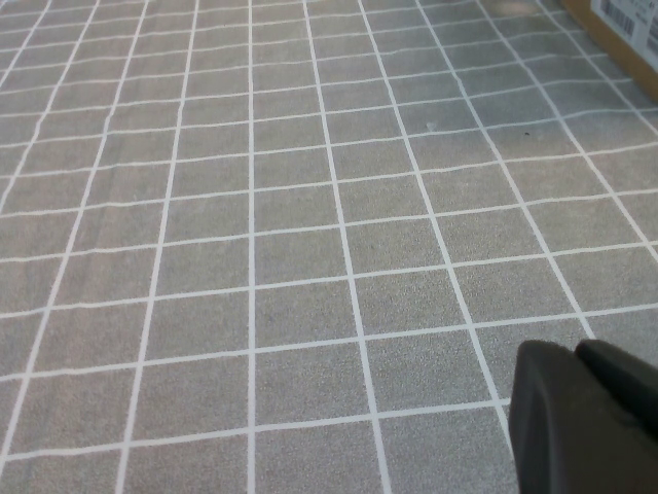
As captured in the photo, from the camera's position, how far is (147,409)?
273mm

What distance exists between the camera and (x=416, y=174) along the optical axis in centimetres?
38.3

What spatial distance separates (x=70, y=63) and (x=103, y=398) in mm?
361

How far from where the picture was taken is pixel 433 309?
0.991 feet

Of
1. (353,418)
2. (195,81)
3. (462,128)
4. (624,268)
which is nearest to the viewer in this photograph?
(353,418)

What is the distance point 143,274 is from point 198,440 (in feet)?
0.365

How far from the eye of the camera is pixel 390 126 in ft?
1.394

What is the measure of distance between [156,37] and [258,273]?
32.8cm

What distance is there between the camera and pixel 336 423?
261 mm

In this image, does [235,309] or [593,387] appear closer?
[593,387]

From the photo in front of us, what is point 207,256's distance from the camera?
342 millimetres

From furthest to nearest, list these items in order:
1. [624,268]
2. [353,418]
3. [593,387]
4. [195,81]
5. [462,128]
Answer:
[195,81]
[462,128]
[624,268]
[353,418]
[593,387]

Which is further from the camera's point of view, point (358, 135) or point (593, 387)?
point (358, 135)

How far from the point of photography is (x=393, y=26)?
53.8 cm

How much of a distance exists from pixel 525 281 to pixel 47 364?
233 millimetres

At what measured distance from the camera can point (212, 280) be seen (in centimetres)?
32.8

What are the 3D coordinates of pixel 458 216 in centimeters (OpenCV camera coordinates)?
(7.4, -2.5, 35.1)

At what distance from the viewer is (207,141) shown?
42.7cm

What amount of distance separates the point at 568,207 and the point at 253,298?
181 mm

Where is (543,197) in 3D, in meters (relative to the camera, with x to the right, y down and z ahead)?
(0.124, -0.037, 0.357)

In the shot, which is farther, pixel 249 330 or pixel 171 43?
pixel 171 43

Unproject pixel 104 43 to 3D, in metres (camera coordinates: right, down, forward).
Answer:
(-0.195, -0.192, 0.555)

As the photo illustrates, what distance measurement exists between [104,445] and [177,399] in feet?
0.111
